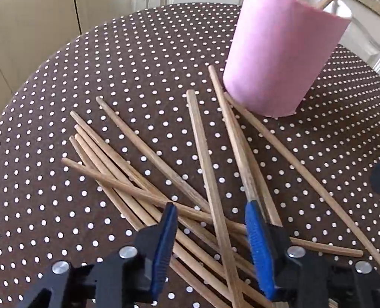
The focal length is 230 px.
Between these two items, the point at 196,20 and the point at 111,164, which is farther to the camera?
the point at 196,20

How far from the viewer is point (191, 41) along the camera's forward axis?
0.747 feet

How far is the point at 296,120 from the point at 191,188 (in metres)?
0.114

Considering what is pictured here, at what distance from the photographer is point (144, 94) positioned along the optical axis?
0.599ft

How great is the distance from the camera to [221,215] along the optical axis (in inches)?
5.17

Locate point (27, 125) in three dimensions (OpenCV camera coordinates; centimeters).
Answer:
(-13.8, -2.3, 15.7)

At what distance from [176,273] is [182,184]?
5.6cm

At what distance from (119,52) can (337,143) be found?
22.8 centimetres

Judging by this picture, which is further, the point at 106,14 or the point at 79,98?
the point at 106,14

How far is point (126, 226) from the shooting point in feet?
0.427

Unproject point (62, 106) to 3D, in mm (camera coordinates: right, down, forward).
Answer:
(-108, -39, 170)

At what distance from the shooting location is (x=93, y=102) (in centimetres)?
17.4

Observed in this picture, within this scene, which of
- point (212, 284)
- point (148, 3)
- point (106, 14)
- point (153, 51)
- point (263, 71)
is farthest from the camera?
point (106, 14)

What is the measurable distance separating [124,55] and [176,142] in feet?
0.374

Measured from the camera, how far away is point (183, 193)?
0.476 ft

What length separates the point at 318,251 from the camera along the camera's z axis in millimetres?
130

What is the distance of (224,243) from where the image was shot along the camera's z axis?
0.123 metres
